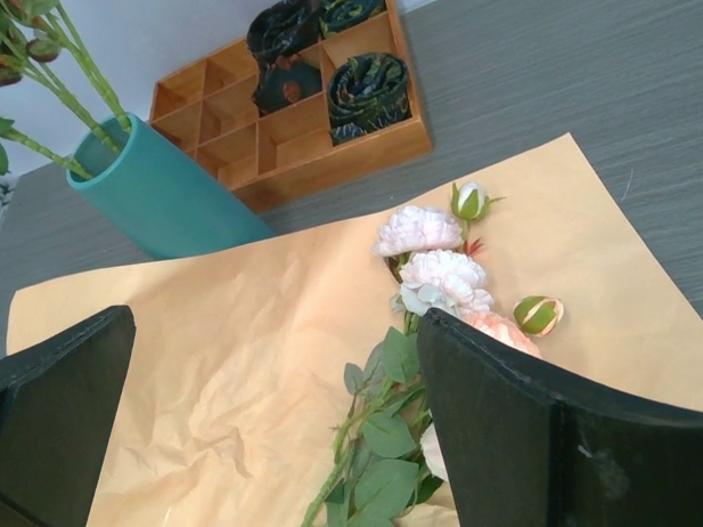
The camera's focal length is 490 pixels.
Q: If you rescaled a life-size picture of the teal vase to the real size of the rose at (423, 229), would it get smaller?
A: Yes
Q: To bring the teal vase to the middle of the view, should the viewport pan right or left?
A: Left
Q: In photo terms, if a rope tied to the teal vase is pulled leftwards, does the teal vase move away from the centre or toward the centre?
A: Away from the centre
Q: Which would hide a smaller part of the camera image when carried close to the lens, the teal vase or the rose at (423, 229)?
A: The rose
